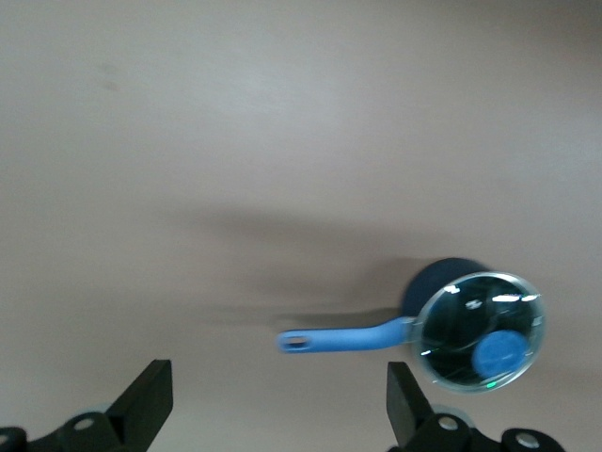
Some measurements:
1. How much distance separates the camera from the spot at pixel (152,302)?
(A) 1.773 m
(B) 0.954 m
(C) 0.514 m
(D) 0.277 m
C
2. Tell me the distance from the viewpoint to the spot at pixel (11,330).
(A) 0.295 m
(B) 0.881 m
(C) 1.524 m
(D) 0.509 m
D
3. Tell me the distance from the viewpoint to the spot at pixel (396,287).
(A) 0.338 m
(B) 1.326 m
(C) 0.841 m
(D) 0.533 m
D
